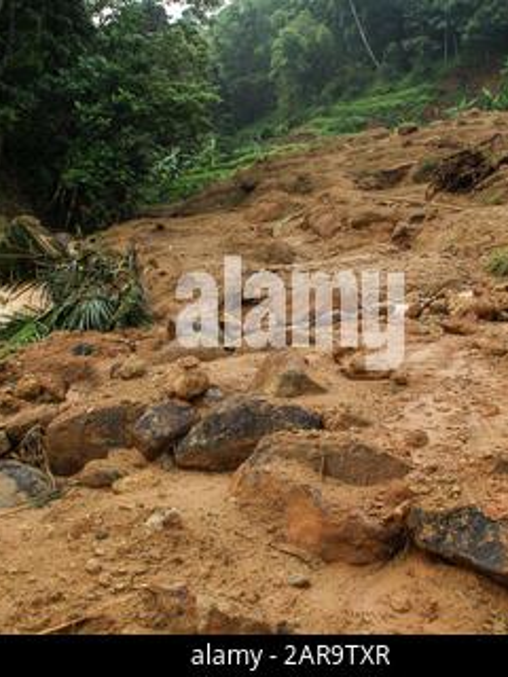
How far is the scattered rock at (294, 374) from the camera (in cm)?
407.4
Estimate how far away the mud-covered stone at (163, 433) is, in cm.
376.0
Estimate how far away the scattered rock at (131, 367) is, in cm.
491.8
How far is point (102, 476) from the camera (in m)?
3.574
